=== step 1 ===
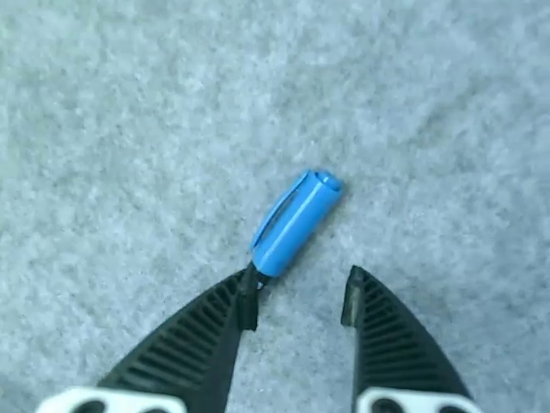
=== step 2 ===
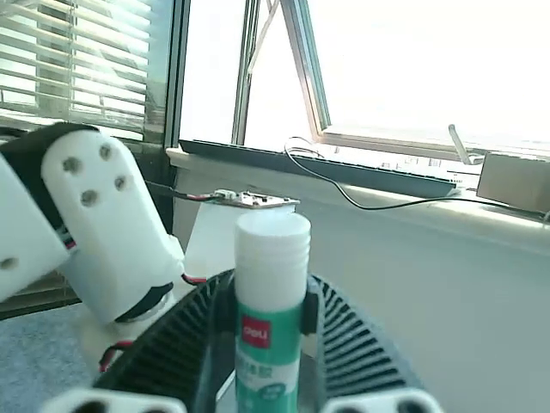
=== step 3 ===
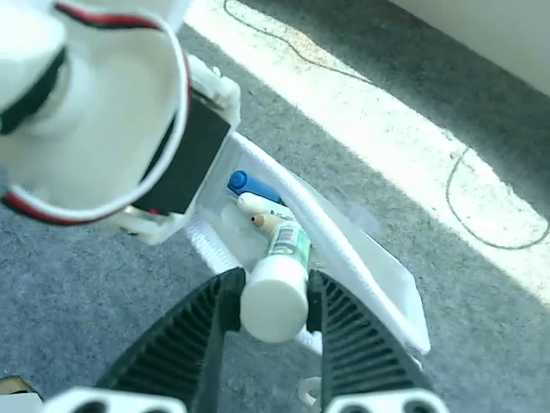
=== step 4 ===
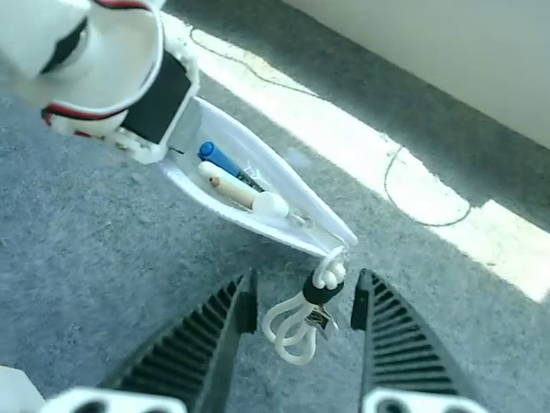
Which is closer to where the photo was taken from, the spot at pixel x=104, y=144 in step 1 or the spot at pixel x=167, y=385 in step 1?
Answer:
spot at pixel x=167, y=385 in step 1
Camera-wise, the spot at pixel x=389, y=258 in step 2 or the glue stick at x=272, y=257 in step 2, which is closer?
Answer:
glue stick at x=272, y=257 in step 2
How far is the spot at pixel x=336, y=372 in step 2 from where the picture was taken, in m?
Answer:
0.085
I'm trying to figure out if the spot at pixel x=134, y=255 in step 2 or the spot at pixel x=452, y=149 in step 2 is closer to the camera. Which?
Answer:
spot at pixel x=134, y=255 in step 2
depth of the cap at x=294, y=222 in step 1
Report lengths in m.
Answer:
0.129
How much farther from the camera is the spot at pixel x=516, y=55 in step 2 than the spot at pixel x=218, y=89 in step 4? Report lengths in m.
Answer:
0.243
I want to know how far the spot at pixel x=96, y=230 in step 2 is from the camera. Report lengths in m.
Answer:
0.129
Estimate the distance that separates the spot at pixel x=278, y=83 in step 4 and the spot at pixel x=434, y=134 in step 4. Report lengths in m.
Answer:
0.195
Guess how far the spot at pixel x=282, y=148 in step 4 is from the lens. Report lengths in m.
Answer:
0.427
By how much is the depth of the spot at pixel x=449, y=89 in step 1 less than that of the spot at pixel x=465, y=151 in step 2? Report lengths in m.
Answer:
0.681
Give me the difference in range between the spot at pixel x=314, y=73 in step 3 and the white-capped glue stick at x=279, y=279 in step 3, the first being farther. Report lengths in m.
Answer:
0.290
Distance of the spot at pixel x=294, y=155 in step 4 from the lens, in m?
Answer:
0.425
